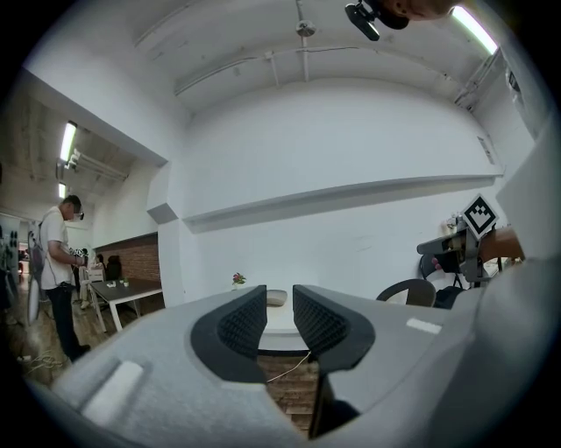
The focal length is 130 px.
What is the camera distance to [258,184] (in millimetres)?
1101

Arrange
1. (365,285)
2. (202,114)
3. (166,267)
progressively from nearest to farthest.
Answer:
(365,285) < (166,267) < (202,114)

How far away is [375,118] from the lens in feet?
3.279

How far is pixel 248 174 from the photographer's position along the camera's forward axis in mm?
1133

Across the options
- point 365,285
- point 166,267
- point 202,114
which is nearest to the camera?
point 365,285

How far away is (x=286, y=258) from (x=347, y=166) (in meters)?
0.945

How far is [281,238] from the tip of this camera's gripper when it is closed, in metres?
1.059

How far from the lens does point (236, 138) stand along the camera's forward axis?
1.240 m

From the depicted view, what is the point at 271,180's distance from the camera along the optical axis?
1082 mm

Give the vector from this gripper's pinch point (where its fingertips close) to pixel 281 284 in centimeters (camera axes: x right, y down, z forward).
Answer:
(0.3, 50.0, 98.9)

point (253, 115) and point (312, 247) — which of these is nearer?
point (312, 247)

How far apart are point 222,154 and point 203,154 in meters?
0.281

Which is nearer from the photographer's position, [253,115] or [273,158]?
[273,158]

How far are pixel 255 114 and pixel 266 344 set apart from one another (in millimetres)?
2049

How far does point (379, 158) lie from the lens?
94.0 centimetres

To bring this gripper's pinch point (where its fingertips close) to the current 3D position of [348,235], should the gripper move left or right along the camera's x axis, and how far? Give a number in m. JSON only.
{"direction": "right", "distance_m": 0.579}

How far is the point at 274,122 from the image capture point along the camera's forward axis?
1189 millimetres

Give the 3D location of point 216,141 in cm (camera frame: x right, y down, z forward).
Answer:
(-72.9, -93.2, 129.2)

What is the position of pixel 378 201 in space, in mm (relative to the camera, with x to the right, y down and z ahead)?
(906, -191, 1057)

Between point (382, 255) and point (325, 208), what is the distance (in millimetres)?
668

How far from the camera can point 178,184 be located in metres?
1.226

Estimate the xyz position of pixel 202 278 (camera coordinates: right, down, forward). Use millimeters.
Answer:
(-838, 612, 1245)

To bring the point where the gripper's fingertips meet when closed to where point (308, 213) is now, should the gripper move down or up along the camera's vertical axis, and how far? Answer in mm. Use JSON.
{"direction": "up", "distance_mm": 136}

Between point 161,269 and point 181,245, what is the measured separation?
446mm

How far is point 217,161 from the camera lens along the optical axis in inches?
48.54

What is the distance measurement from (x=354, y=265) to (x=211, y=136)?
6.788 ft

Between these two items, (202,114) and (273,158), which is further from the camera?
(202,114)
